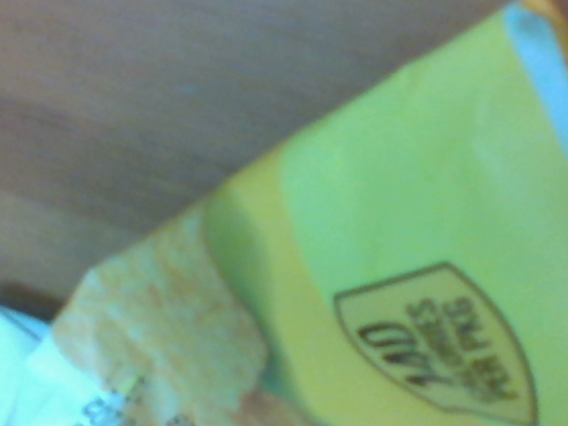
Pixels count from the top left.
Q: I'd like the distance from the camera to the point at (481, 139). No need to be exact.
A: 4 inches, roughly.
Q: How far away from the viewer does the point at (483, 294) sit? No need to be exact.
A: Close to 4 inches.
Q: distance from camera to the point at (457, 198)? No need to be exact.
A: I'd say 4 inches.
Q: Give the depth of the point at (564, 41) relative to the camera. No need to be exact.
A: Roughly 4 inches from the viewpoint.
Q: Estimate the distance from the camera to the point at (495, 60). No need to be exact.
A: Roughly 4 inches from the viewpoint.
